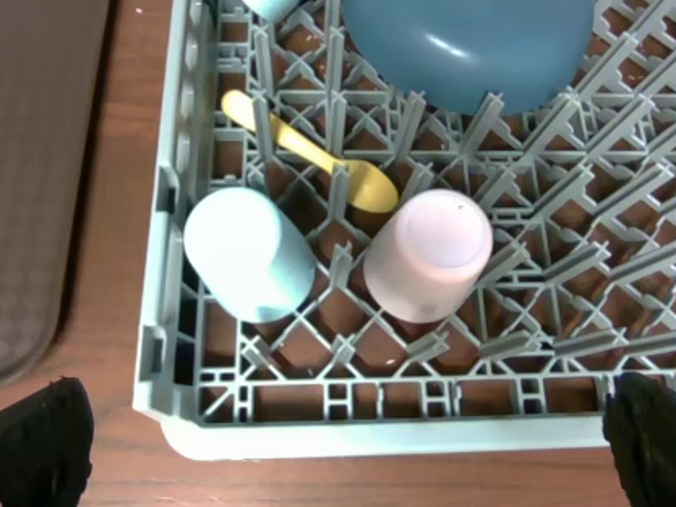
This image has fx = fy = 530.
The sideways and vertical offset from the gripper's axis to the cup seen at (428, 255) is 0.048 m right and 0.063 m down.
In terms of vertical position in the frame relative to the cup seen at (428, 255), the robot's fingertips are further down.
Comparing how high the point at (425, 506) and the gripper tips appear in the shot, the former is lower.
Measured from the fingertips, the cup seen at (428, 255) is 0.203 m away.
